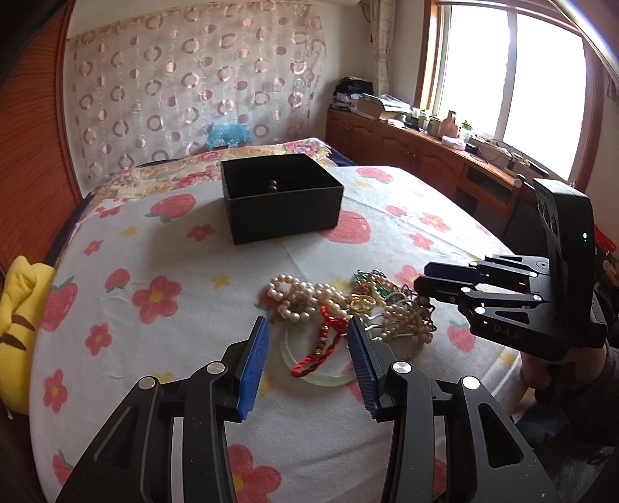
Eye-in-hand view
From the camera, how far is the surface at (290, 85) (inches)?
About 66.3 inches.

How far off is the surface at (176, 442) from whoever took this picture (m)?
Its depth is about 0.105 metres.

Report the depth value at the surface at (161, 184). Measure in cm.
Looks like 98.3 centimetres.

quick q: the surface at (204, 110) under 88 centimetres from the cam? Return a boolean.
false

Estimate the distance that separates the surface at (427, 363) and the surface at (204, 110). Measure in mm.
Estimated: 2192 millimetres.

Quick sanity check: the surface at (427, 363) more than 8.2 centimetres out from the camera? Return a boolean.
true

